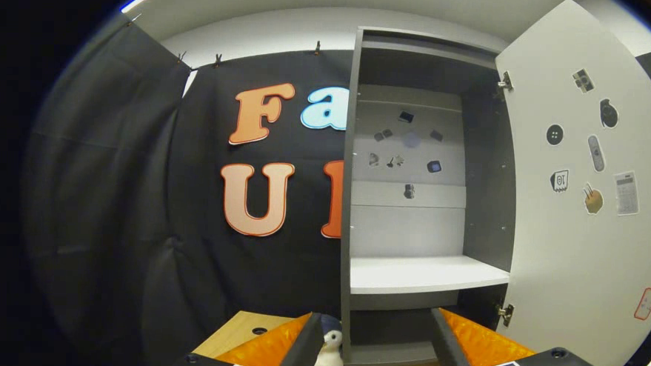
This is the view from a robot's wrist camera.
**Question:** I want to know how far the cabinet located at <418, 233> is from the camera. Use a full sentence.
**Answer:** The z-distance from the camera to the cabinet located at <418, 233> is 63.1 centimeters.

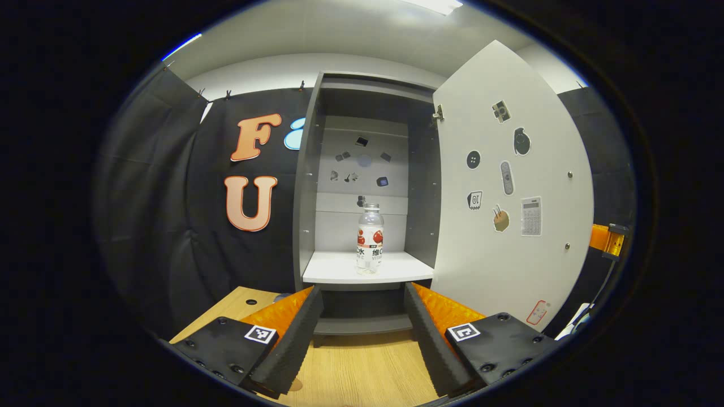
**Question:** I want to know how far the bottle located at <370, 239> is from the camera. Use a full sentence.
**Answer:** The z-distance from the camera to the bottle located at <370, 239> is 41.7 centimeters.

